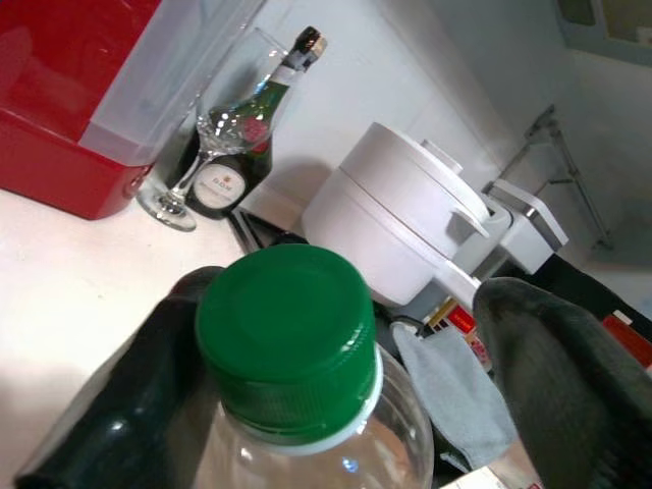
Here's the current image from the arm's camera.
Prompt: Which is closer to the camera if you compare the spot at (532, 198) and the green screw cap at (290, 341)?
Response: Pretty sure it's the green screw cap at (290, 341).

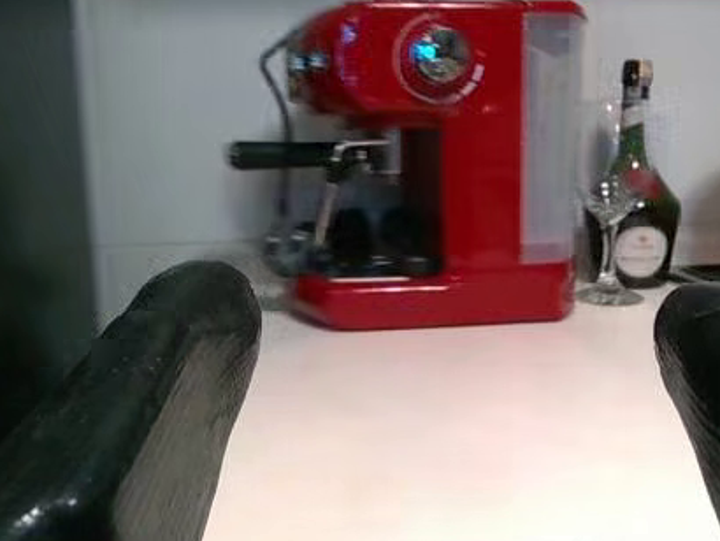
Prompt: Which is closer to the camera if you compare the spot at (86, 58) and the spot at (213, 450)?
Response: Pretty sure it's the spot at (213, 450).

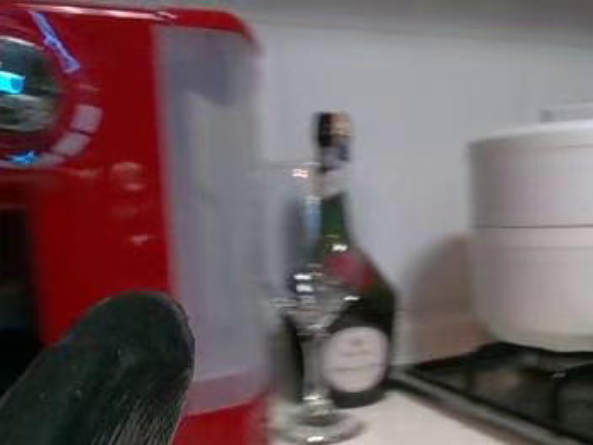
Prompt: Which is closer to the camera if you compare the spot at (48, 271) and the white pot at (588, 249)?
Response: Pretty sure it's the spot at (48, 271).

